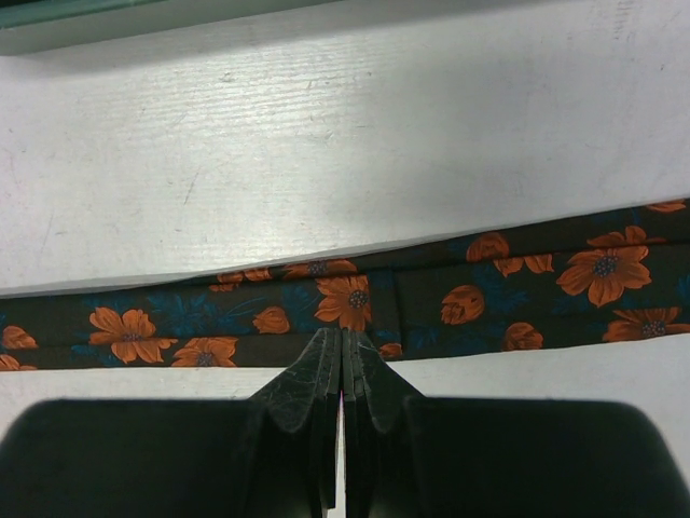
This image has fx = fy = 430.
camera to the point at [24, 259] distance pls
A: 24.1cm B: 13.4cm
A: 24.1cm
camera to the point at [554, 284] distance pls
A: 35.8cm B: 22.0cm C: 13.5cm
B: 22.0cm
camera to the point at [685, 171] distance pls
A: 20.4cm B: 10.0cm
A: 20.4cm
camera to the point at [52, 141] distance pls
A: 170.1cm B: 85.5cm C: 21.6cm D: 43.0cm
C: 21.6cm
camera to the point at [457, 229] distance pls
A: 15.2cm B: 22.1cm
B: 22.1cm
